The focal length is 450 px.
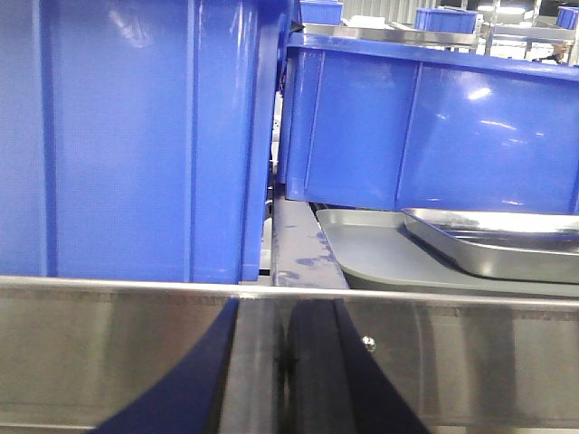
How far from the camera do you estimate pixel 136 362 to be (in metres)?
0.22

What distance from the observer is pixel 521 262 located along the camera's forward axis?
0.34 meters

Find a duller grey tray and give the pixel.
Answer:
(380,258)

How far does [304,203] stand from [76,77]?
0.31m

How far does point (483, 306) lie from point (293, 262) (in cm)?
11.5

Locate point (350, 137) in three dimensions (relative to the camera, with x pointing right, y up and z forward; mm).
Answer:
(77, 65, 486)

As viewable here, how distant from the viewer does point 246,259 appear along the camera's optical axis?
242 mm

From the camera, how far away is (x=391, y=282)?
0.34 m

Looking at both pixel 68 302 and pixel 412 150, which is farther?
pixel 412 150

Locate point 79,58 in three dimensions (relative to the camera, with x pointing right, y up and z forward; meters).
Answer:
(-0.094, 0.066, 0.212)

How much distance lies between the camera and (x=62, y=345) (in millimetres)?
216

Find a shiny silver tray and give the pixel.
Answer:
(507,245)

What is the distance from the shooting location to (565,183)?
1.715 feet

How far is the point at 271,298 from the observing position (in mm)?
165

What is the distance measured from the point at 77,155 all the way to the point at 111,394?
12.0cm

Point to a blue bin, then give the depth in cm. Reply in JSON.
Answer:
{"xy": [425, 127], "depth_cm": 48.3}

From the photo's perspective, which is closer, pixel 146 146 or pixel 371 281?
pixel 146 146

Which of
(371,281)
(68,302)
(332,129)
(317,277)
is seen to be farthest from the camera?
(332,129)

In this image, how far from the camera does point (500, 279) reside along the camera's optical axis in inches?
13.94

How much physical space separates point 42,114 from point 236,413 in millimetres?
209
